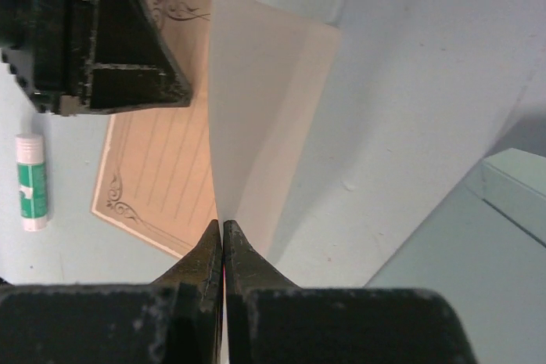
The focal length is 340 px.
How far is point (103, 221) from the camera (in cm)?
28.0
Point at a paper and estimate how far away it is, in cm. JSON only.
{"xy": [153, 191], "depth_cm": 25.5}
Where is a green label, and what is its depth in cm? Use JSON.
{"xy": [31, 172], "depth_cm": 27.1}
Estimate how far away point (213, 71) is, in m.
0.20
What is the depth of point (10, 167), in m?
0.30
